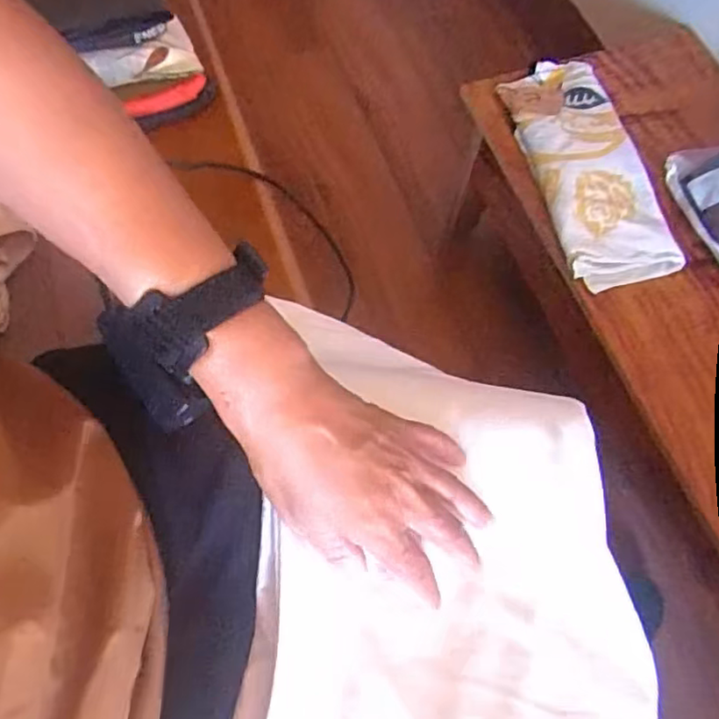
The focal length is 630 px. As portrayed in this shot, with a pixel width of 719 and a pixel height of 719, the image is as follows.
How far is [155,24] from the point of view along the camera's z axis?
0.540 m

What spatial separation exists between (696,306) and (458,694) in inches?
26.13

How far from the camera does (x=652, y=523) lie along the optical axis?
99.5 centimetres

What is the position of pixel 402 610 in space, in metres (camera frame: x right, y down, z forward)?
(0.025, 0.145, 0.364)

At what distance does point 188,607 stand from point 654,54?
1.119 metres

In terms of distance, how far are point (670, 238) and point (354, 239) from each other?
57.1 cm

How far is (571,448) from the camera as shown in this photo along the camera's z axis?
0.432 metres

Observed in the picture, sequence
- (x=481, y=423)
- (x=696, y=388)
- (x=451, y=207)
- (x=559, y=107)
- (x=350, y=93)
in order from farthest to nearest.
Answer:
(x=350, y=93) > (x=451, y=207) > (x=559, y=107) > (x=696, y=388) > (x=481, y=423)

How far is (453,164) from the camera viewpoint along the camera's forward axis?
1.216 metres

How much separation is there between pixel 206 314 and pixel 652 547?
0.938 meters

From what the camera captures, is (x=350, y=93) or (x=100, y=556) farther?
(x=350, y=93)

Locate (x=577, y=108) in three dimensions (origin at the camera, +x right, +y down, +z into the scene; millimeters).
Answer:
(325, -375, 939)

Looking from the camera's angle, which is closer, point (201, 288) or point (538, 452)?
point (201, 288)

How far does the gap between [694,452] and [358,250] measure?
70.2 centimetres

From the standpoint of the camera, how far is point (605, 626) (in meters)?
0.388

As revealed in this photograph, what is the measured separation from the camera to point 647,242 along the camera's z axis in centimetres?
83.9

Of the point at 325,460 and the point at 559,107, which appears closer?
the point at 325,460

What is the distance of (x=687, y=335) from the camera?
2.650 ft

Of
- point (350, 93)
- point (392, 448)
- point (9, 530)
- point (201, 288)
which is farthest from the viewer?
point (350, 93)

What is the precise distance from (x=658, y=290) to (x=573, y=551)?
21.10 inches

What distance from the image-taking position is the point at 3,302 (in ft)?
1.756

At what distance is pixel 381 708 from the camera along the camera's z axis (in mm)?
339

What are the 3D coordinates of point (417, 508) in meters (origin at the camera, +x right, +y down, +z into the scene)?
(0.031, 0.079, 0.334)
